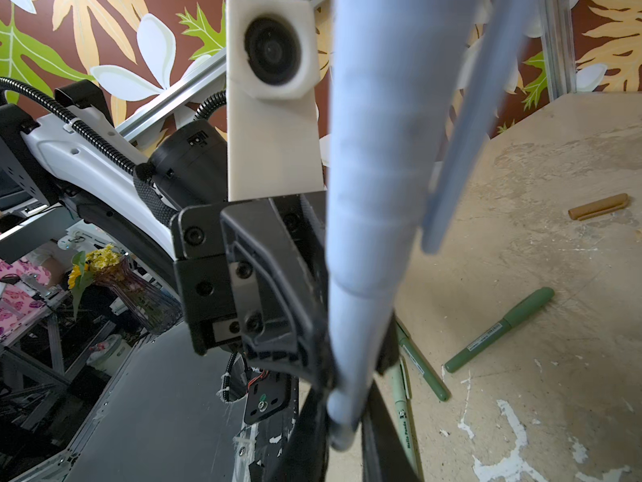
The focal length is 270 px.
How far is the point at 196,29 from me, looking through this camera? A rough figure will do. 51 centimetres
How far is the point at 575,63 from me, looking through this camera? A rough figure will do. 55 centimetres
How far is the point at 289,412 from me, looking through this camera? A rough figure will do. 37 centimetres
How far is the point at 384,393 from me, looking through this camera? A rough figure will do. 31 centimetres
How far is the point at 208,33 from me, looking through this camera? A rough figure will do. 52 centimetres
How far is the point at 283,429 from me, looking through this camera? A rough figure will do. 35 centimetres
